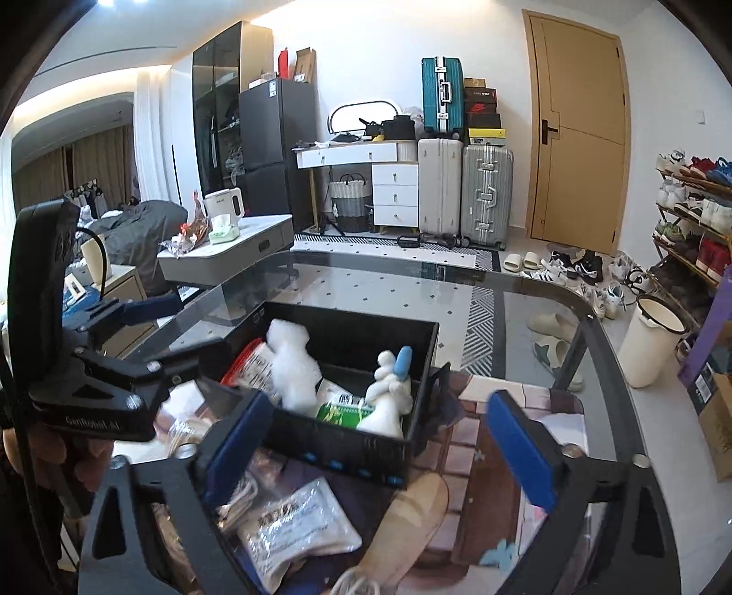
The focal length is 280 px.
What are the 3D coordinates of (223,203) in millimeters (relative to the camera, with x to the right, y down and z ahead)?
(-759, -552, 1130)

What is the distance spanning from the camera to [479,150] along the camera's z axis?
1496mm

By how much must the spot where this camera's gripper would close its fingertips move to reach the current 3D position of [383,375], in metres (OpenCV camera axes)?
(0.002, 0.010, 0.092)

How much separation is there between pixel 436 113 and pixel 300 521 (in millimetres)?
2045

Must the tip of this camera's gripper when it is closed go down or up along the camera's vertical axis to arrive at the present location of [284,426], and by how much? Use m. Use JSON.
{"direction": "down", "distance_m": 0.035}

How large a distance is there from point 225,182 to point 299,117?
1039 millimetres

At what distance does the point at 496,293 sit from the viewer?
1.528ft

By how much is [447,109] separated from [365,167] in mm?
809

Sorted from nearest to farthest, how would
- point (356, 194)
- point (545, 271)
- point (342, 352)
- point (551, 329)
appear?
1. point (342, 352)
2. point (551, 329)
3. point (545, 271)
4. point (356, 194)

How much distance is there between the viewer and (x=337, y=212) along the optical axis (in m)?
2.21

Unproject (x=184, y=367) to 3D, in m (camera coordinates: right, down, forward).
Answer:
(-0.094, 0.024, 0.110)

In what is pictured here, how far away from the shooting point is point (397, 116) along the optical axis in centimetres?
163.5

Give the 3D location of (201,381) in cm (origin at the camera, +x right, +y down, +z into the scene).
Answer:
(-13.5, 4.9, 17.8)

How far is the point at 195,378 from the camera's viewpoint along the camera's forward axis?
4.51 inches

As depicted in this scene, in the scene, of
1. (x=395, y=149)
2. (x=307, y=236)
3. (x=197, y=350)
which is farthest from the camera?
(x=307, y=236)

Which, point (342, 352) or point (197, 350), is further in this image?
point (342, 352)

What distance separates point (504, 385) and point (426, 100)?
6.349 feet

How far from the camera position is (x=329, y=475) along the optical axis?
0.19 metres

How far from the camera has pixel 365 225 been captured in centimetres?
215.8

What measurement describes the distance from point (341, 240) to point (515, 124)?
1.71 m

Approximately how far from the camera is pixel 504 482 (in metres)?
0.17

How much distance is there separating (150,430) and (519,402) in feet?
0.93

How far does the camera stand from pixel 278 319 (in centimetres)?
25.4

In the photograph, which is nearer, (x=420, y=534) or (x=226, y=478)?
(x=226, y=478)

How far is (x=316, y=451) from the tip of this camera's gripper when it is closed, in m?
0.09

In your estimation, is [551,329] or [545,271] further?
[545,271]

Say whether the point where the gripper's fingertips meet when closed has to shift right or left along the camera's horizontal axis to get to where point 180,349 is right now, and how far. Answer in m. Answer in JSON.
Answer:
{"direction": "left", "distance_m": 0.101}
